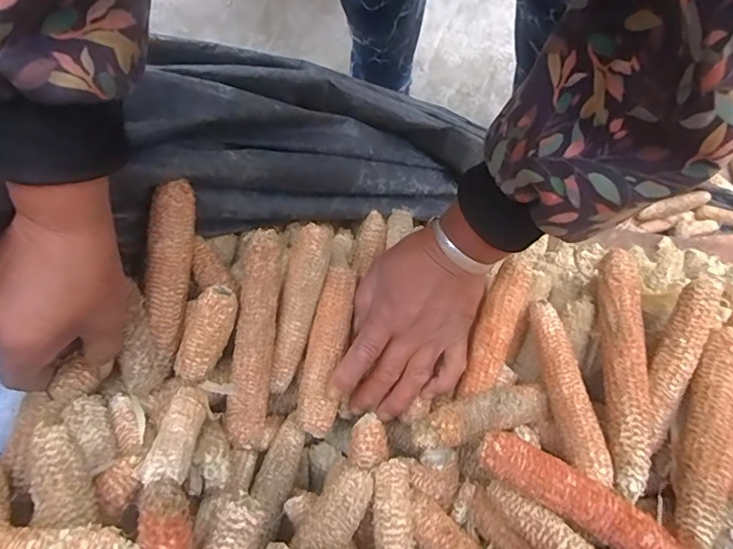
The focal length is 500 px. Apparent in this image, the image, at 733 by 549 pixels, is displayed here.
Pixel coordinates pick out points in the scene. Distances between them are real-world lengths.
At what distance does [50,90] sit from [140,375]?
20.1 cm

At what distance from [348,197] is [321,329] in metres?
0.149

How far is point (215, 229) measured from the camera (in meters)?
0.425

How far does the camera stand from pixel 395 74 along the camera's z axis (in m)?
0.897

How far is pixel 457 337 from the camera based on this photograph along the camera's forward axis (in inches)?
15.68

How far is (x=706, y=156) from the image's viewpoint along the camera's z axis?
24.7cm

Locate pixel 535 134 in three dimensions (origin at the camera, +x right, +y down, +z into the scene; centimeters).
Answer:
(9.5, -7.9, 28.5)

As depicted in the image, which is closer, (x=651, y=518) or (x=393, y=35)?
(x=651, y=518)

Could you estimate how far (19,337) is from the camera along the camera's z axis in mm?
292

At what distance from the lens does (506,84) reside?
3.548ft

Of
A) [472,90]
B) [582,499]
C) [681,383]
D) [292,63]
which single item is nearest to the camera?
[582,499]

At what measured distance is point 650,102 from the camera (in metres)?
0.248

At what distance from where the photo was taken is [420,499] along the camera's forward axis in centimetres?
35.2

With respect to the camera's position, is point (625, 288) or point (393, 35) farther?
point (393, 35)

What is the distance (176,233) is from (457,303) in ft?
0.719

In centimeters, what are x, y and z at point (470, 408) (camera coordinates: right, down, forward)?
(7.6, 9.7, 36.7)

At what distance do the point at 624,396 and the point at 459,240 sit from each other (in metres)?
0.165

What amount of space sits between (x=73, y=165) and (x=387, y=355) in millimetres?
242

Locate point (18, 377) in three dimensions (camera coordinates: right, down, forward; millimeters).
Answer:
(-217, 64, 315)

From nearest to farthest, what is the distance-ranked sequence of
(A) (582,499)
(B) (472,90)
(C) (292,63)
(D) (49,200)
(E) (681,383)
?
1. (D) (49,200)
2. (A) (582,499)
3. (E) (681,383)
4. (C) (292,63)
5. (B) (472,90)

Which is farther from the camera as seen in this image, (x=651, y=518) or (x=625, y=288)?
(x=625, y=288)

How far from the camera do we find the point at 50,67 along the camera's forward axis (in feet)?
0.790

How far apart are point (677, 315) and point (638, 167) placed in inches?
6.39
